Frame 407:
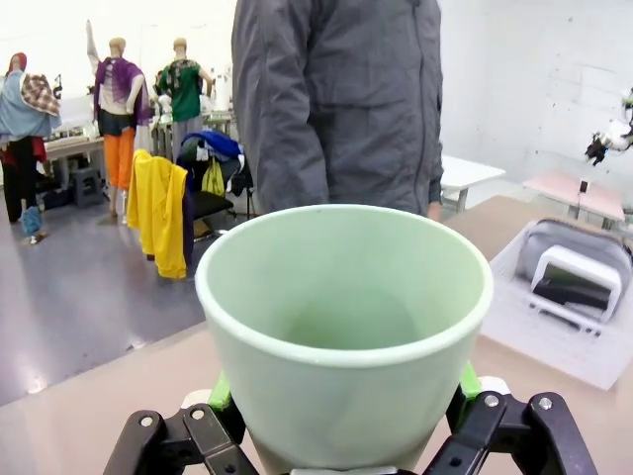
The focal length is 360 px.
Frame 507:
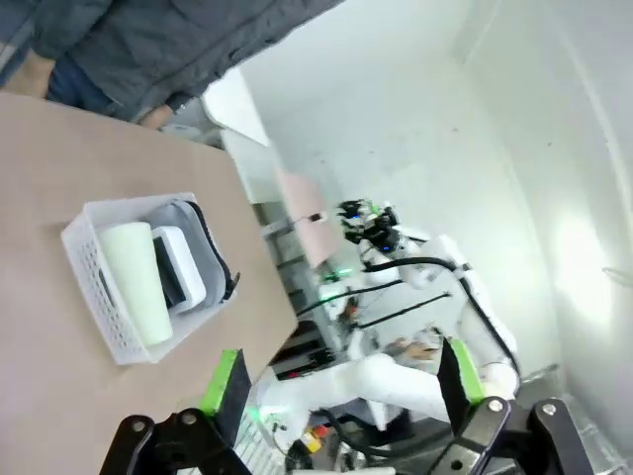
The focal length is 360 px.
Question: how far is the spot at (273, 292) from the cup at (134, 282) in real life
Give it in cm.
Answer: About 62 cm

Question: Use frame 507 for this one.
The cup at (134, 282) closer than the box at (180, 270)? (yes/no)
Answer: Yes

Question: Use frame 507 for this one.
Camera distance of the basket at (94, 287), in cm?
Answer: About 39 cm

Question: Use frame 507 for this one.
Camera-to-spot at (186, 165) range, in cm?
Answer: About 80 cm

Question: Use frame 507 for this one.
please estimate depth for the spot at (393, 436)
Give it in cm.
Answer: About 247 cm

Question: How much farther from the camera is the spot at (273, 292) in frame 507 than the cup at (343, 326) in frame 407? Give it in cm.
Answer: 90 cm

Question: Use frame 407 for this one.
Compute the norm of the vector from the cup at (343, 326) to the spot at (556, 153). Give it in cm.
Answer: About 337 cm

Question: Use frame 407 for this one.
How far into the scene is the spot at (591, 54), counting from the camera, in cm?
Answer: About 209 cm

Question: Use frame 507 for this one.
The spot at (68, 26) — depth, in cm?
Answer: About 37 cm

